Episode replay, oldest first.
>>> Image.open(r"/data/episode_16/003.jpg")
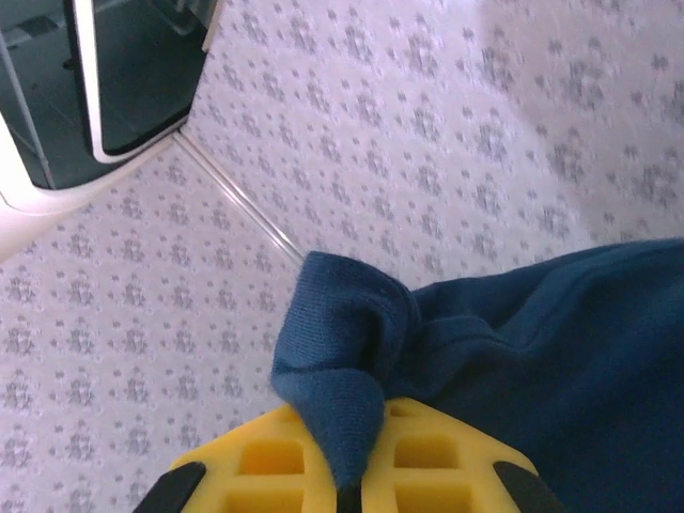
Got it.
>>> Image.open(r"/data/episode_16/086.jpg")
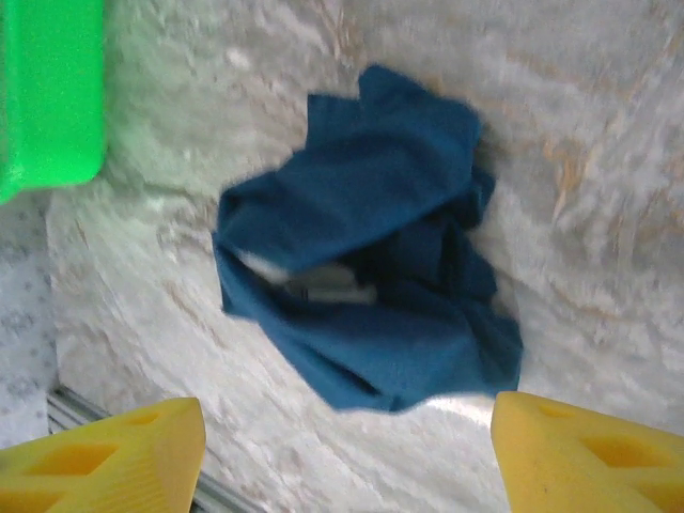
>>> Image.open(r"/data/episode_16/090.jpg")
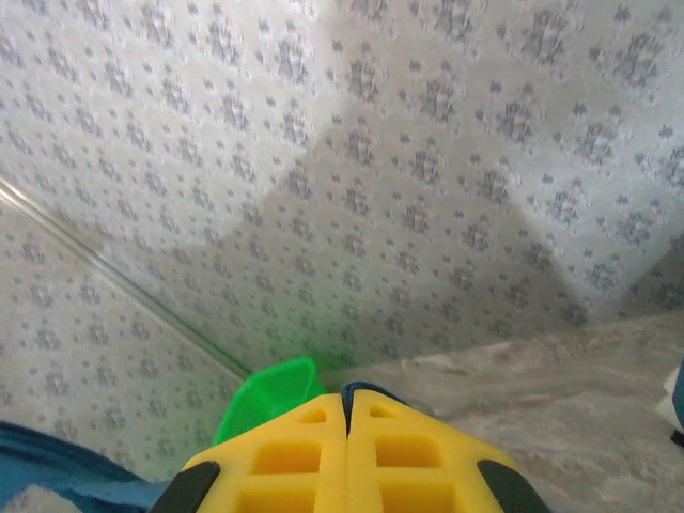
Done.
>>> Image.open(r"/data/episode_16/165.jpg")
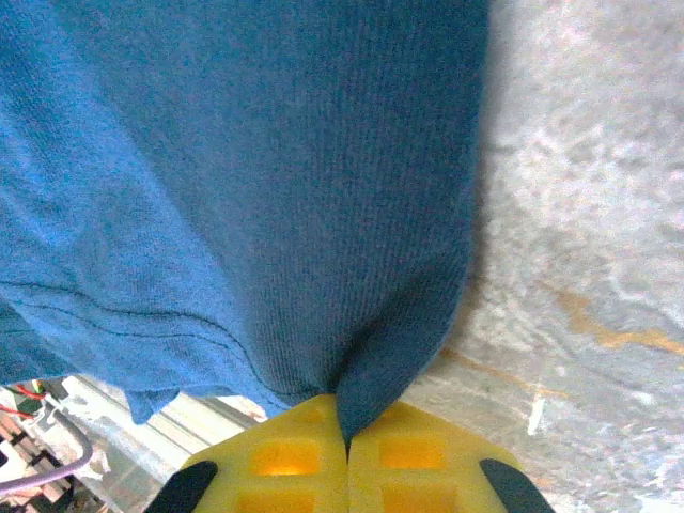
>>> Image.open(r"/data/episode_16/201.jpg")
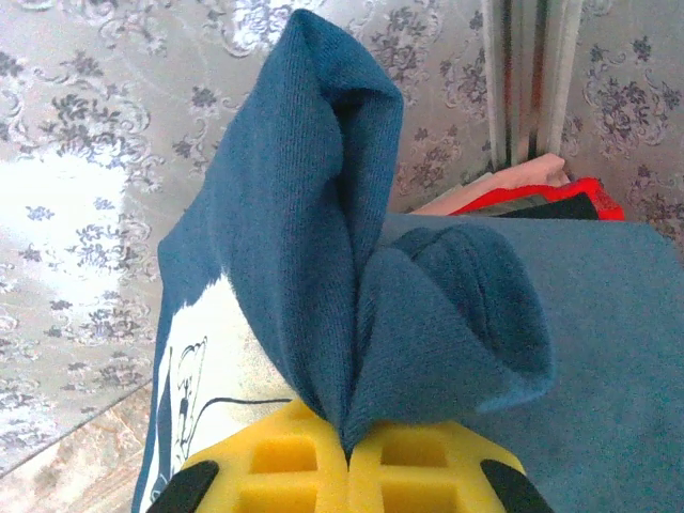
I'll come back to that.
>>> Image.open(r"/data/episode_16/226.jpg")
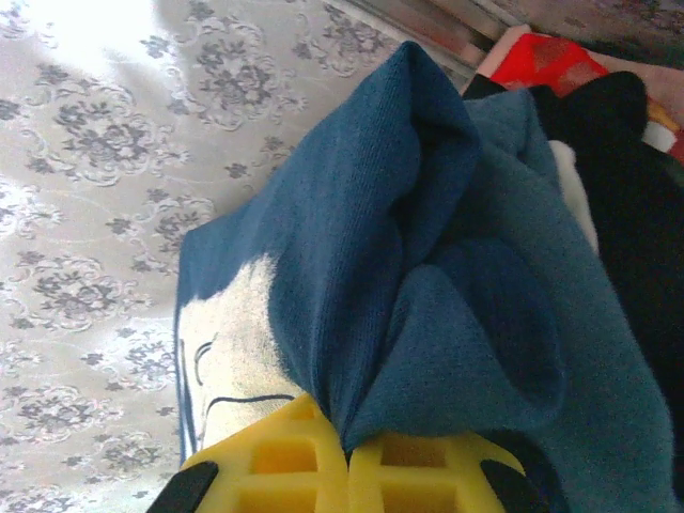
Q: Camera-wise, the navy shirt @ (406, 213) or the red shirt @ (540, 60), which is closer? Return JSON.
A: {"value": "navy shirt"}
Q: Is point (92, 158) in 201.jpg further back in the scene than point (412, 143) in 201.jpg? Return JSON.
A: {"value": false}
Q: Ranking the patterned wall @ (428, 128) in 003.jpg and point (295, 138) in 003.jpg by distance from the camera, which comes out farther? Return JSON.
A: {"value": "point (295, 138) in 003.jpg"}
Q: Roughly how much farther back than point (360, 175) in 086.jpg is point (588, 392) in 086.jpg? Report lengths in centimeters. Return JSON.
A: {"value_cm": 3.8}
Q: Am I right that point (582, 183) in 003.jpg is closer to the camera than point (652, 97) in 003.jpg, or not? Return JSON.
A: {"value": false}
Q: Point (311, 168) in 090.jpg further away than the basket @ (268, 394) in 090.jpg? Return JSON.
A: {"value": false}
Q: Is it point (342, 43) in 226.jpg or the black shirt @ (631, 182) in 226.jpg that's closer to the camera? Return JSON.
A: {"value": "black shirt @ (631, 182) in 226.jpg"}
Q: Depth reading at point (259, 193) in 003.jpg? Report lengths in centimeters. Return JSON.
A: {"value_cm": 86.9}
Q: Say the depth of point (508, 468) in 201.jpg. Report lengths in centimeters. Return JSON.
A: {"value_cm": 6.1}
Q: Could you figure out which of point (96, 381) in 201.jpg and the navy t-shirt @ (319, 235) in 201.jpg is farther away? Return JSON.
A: {"value": "point (96, 381) in 201.jpg"}
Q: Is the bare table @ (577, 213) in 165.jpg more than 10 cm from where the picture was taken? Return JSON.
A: {"value": false}
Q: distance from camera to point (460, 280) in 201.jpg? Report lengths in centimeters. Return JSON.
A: {"value_cm": 8.4}
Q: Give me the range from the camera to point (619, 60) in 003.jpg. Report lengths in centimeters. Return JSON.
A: {"value_cm": 36.5}
